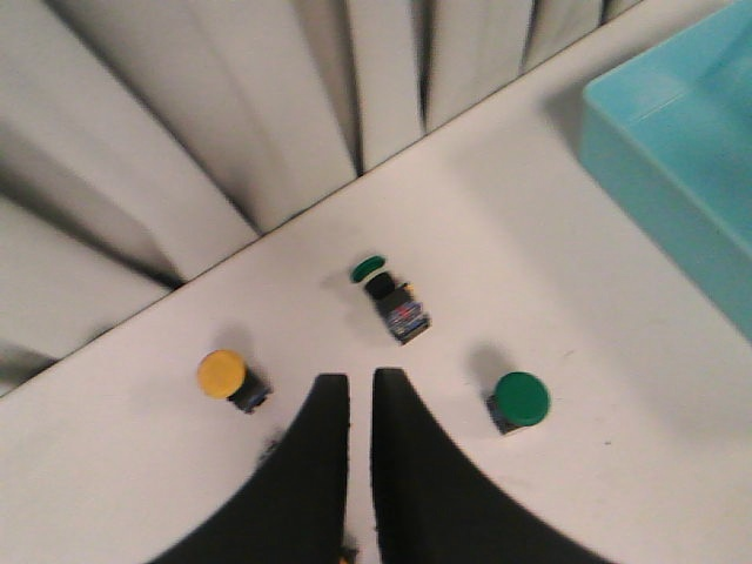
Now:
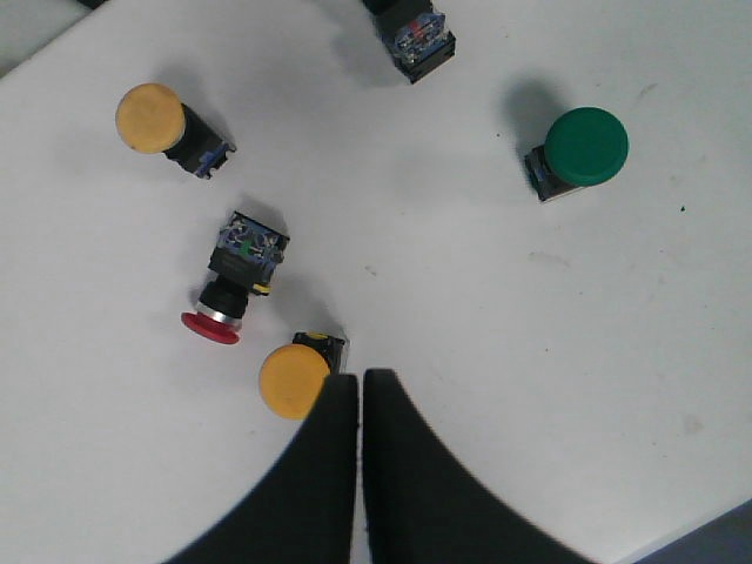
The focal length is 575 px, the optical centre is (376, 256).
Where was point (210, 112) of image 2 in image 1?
[254, 365]
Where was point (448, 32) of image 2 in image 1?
[425, 313]
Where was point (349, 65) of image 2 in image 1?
[358, 332]
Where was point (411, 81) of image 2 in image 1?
[401, 344]
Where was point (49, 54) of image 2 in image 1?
[139, 322]
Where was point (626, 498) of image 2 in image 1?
out of view
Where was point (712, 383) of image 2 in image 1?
out of view
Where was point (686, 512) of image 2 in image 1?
out of view
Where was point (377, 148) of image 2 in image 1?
hidden
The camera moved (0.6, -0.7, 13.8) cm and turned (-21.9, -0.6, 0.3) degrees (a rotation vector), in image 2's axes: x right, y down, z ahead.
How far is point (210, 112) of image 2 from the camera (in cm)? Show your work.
Match in image 1: (254, 365)
Lens distortion: small
With the camera's turn undone = (254, 365) rotated by (21.9, 0.6, -0.3) degrees = (260, 143)
Parallax in x = 260 - 210 = 50 px
Pixels from centre = 260 - 376 = -116 px
Depth = (focal length · move right - pixels from centre · move ahead) / parallax = (575 · 0.6 - (-116) · 13.8) / 50 = (345 - (-1600.8)) / 50 = 1945.8 / 50 = 38.9 cm
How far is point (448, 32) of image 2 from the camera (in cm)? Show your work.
Match in image 1: (425, 313)
Lens distortion: small
With the camera's turn undone = (425, 313) rotated by (21.9, 0.6, -0.3) degrees = (433, 88)
Parallax in y = 88 - 32 = 56 px
Pixels from centre = 88 - 256 = -168 px
Depth = (focal length · move down - pixels from centre · move ahead) / parallax = (575 · (-0.7) - (-168) · 13.8) / 56 = (-402.5 - (-2318.4)) / 56 = 1915.9 / 56 = 34.2 cm
